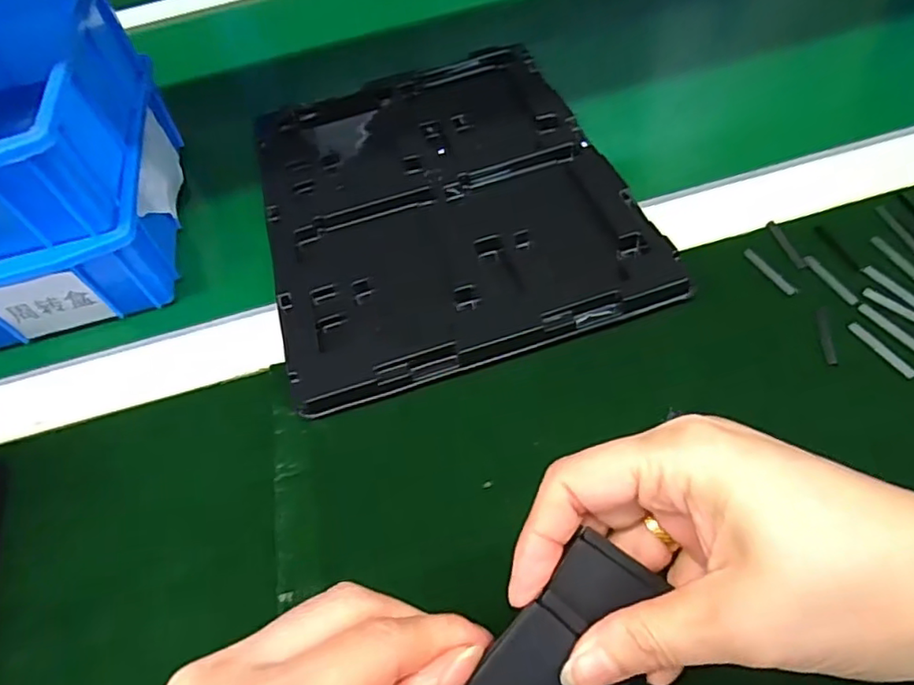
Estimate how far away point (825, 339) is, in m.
0.293
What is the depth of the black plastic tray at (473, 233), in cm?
38.7
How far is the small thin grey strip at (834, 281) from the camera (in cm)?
31.4
